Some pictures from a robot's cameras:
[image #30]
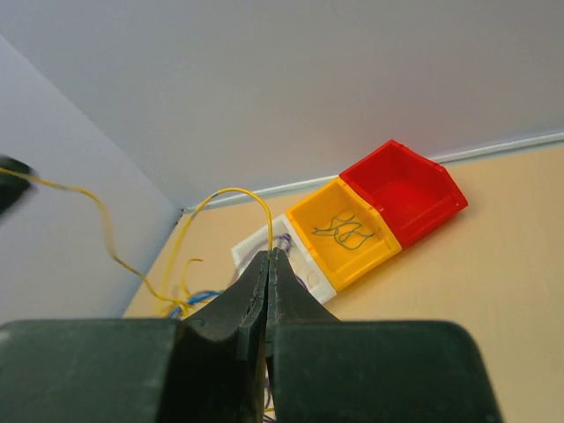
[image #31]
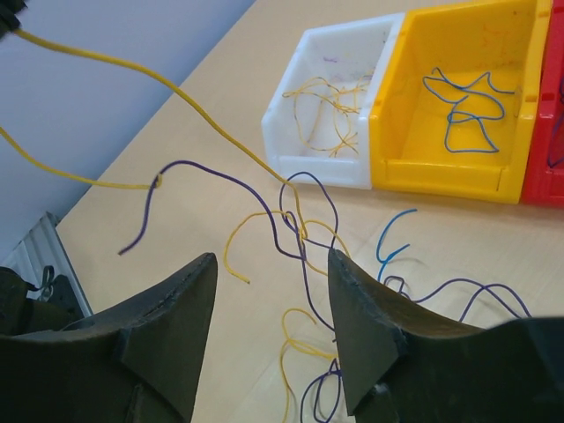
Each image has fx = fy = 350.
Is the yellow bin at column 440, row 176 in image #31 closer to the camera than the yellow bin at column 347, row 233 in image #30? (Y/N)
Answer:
Y
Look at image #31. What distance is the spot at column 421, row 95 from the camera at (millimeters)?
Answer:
381 millimeters
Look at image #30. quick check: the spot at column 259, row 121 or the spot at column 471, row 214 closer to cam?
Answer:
The spot at column 471, row 214
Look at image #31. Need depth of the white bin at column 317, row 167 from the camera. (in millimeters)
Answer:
356 millimeters
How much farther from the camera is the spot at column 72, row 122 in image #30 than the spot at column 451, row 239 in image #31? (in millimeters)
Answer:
514 millimeters
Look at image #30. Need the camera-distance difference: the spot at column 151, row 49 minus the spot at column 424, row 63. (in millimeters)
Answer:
117 millimeters
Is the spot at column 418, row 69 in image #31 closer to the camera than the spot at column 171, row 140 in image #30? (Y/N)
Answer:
Y
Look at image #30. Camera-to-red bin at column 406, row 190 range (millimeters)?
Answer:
633 millimeters
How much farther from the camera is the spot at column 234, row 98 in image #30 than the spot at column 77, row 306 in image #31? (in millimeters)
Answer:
211 millimeters
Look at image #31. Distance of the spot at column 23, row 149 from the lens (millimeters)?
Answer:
600 millimeters
